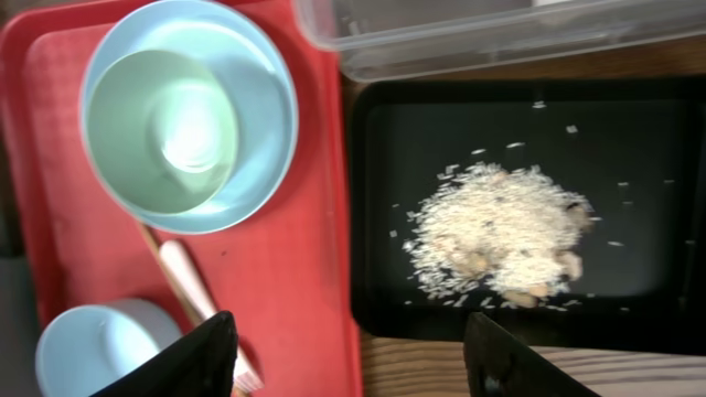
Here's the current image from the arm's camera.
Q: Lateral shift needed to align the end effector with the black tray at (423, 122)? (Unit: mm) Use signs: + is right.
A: 56
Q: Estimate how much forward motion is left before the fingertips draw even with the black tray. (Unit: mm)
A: 208
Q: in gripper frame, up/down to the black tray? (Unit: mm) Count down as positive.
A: -8
